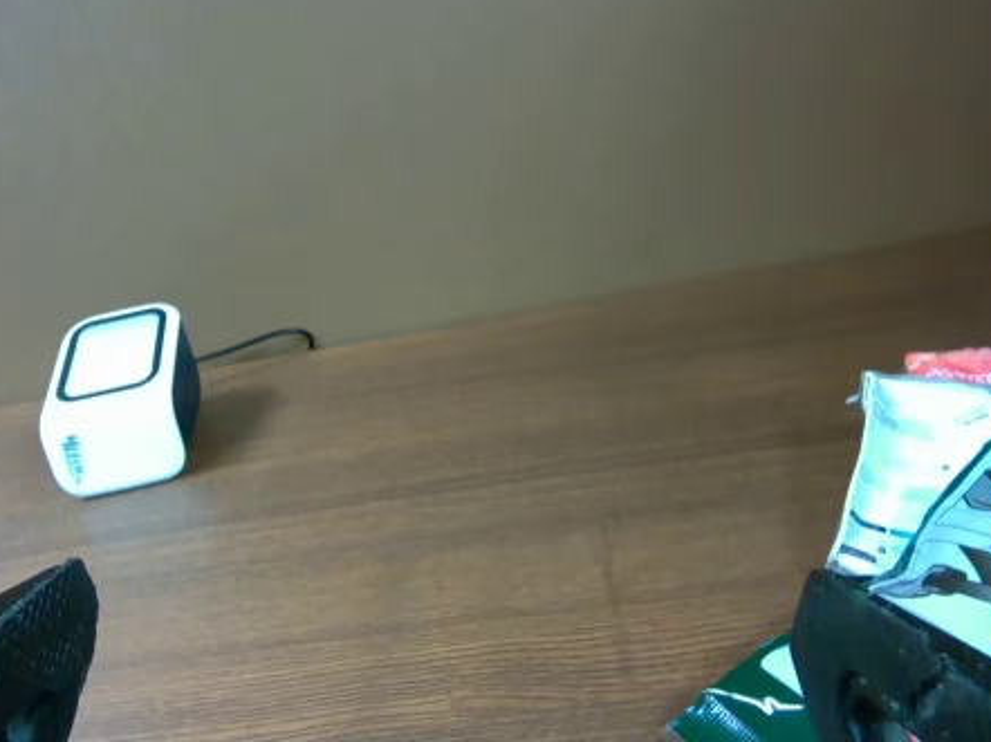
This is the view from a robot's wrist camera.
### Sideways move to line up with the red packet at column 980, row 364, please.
Right by 11.3 inches

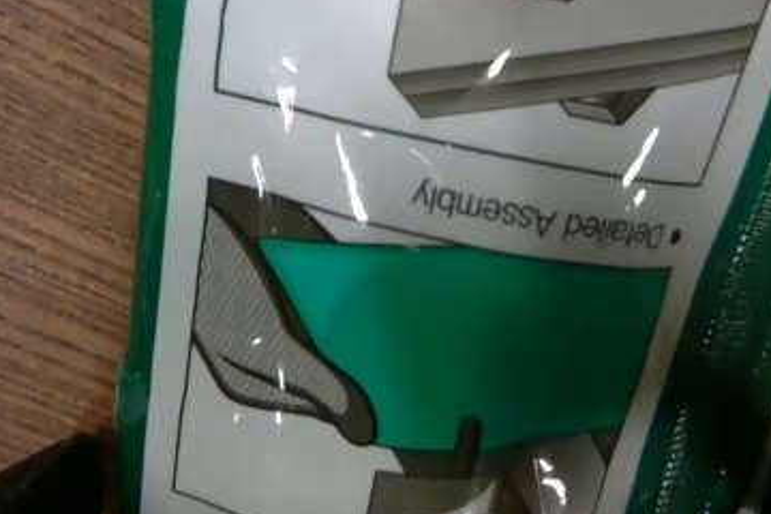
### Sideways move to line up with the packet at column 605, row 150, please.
Right by 0.7 inches

